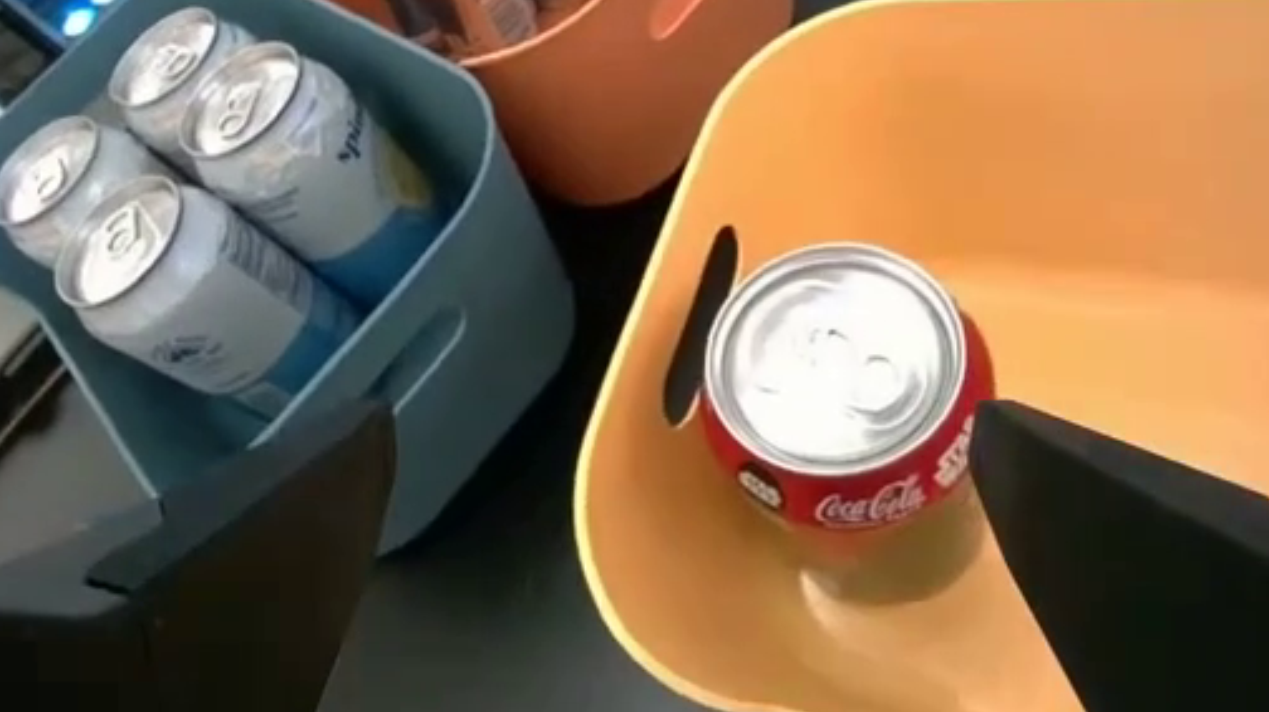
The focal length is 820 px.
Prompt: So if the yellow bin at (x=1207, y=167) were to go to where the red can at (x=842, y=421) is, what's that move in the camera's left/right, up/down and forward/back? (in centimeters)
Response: left by 11.8, down by 6.1 and back by 5.8

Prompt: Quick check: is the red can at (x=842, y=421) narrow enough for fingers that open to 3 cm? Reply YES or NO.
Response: NO

